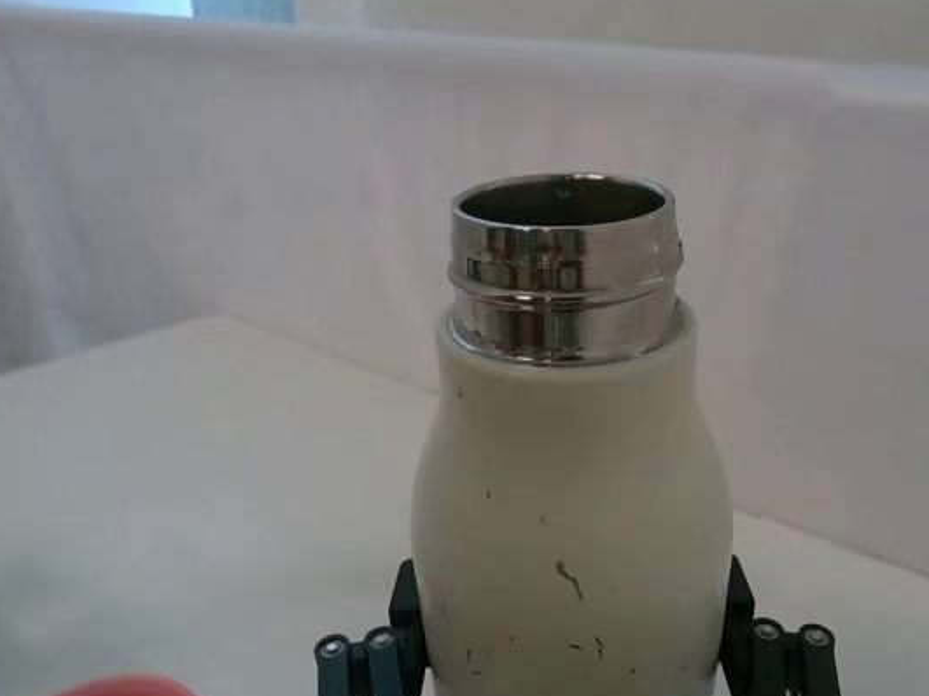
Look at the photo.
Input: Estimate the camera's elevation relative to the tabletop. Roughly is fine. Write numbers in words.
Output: two hundred eighty-nine millimetres
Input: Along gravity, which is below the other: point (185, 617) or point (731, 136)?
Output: point (185, 617)
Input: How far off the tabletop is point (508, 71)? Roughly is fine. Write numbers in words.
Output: two hundred seventy-eight millimetres
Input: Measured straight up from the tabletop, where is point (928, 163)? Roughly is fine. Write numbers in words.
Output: two hundred fifty-two millimetres
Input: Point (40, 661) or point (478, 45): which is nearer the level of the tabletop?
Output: point (40, 661)
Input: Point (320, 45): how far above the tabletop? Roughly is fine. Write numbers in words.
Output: two hundred eighty-six millimetres
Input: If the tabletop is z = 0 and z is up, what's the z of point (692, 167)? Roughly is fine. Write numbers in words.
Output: two hundred thirty-two millimetres
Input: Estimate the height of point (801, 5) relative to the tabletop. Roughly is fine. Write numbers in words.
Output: three hundred thirty-one millimetres
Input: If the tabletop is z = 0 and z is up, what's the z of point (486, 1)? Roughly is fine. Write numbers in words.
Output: three hundred twenty-seven millimetres
